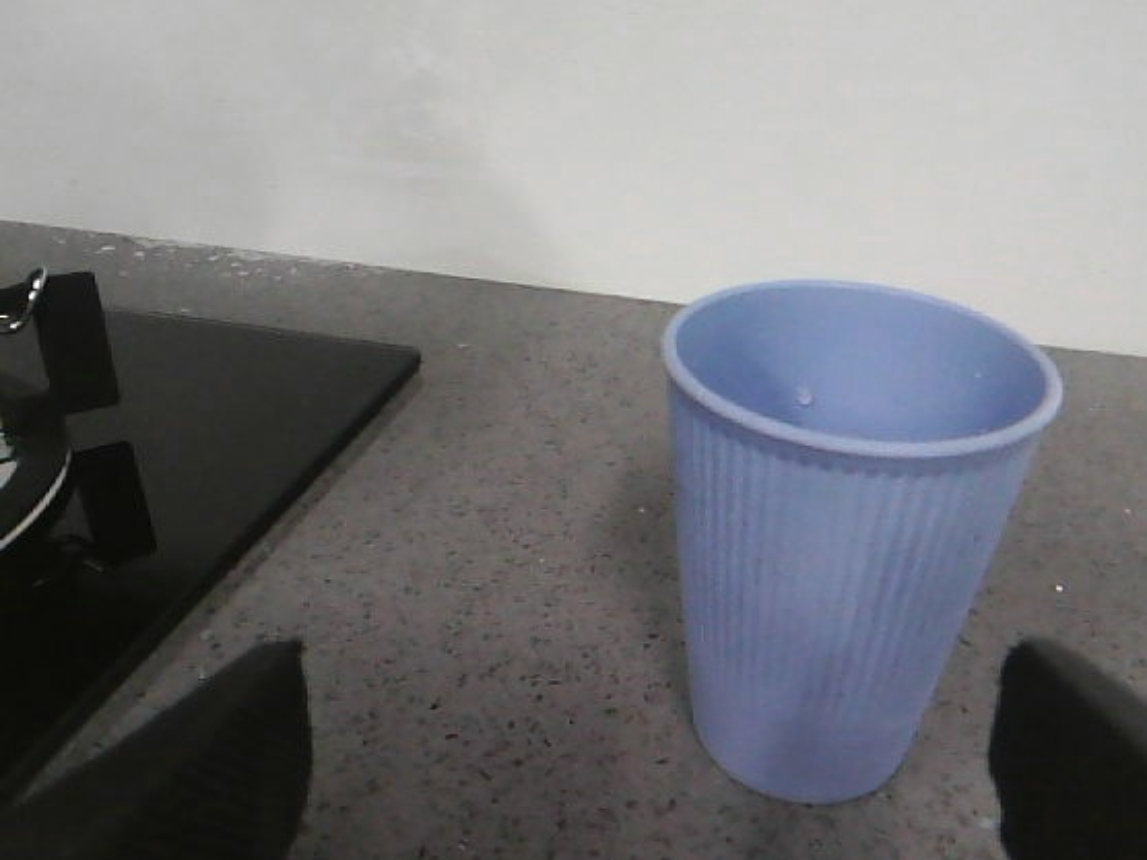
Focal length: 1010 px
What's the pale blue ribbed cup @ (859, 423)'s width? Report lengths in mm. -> 67 mm
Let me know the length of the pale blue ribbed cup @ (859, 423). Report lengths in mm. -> 120 mm
